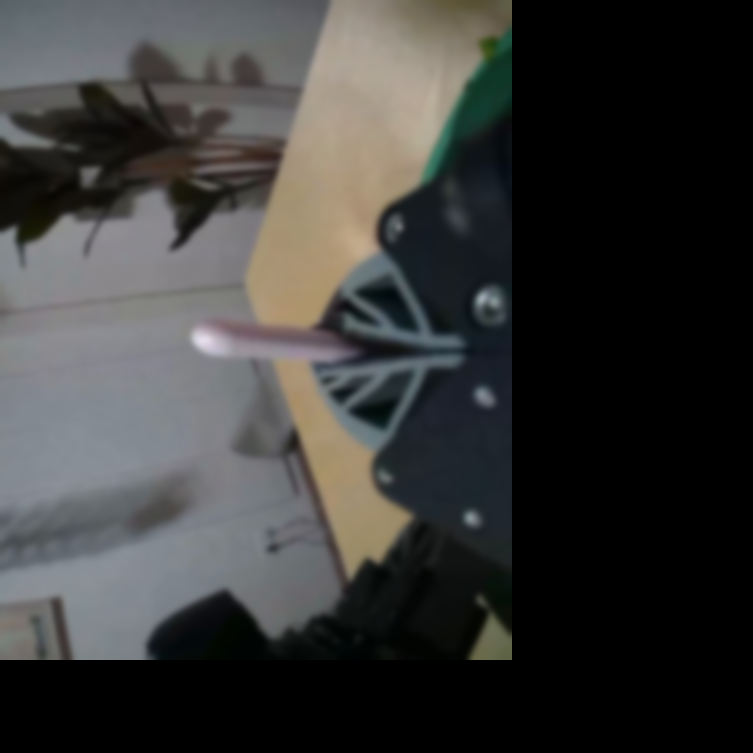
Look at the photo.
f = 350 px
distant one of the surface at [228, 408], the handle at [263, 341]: the surface at [228, 408]
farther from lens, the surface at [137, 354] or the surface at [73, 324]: the surface at [137, 354]
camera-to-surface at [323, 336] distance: 0.3 ft
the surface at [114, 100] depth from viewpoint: 3.4 ft
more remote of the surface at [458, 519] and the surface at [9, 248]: the surface at [9, 248]
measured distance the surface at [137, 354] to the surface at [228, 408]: 2.5 ft
